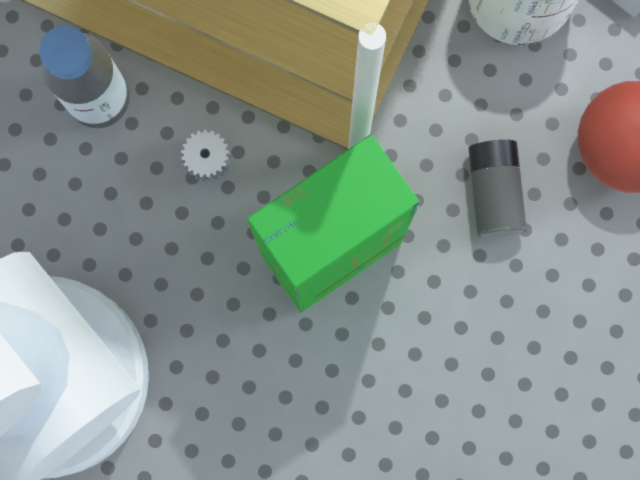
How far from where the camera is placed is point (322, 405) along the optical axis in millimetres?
885

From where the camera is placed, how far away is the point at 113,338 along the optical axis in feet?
2.808

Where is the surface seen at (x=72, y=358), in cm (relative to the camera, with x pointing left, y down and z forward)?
(14.2, 6.8, 75.8)

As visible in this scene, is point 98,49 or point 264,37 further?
point 98,49

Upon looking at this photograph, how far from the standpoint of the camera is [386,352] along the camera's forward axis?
0.889 metres

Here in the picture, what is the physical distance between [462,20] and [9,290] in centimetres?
36.9

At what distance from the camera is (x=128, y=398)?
78.7 centimetres

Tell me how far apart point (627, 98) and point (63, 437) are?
411 millimetres

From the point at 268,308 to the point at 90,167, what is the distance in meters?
0.157

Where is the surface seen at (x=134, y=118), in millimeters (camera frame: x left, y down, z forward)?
(128, -84, 910)

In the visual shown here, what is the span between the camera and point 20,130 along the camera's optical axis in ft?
2.984

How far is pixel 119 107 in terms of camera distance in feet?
2.920

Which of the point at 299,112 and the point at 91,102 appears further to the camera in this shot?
the point at 299,112

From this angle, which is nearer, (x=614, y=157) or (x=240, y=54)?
(x=614, y=157)

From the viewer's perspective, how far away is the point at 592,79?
0.913 meters

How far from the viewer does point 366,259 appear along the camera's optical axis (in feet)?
2.734

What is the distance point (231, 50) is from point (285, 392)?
0.238m
